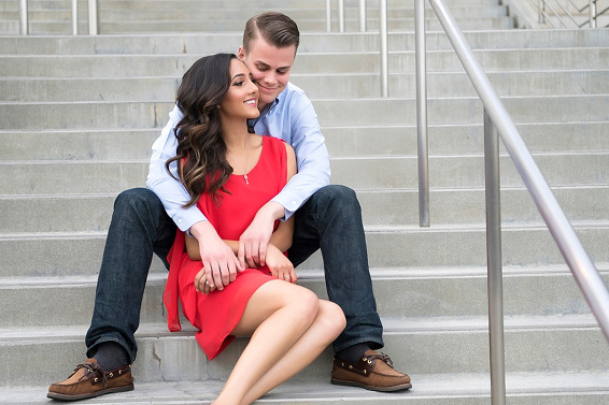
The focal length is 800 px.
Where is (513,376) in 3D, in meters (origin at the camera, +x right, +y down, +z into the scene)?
(0.53, 0.44, 2.00)

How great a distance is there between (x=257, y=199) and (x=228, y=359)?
0.41 meters

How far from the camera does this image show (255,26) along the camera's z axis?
2.08 metres

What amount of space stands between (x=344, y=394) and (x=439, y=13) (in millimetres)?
1061

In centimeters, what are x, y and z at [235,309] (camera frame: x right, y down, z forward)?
(-16, 25, 186)

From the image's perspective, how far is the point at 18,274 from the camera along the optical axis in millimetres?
2339

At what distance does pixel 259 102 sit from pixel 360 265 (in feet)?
1.76

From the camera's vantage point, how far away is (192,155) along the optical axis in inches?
80.3

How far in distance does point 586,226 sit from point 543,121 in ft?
2.63

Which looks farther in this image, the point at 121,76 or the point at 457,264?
the point at 121,76

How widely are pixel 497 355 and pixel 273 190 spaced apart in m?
0.76

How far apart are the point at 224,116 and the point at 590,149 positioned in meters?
1.55

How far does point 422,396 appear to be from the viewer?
5.93 ft

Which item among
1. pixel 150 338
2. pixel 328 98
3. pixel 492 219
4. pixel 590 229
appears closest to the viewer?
pixel 492 219

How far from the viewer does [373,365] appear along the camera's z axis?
1.87m

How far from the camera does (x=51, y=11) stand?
5177 mm

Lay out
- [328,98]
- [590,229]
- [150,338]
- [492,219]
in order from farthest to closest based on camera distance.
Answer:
[328,98] → [590,229] → [150,338] → [492,219]

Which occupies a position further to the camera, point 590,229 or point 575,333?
point 590,229

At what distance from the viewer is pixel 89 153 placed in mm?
2952

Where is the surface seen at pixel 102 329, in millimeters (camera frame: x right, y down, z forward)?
(-469, 295, 1860)

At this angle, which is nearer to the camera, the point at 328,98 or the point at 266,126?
the point at 266,126

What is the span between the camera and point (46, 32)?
4931 mm

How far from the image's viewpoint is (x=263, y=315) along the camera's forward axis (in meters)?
1.84
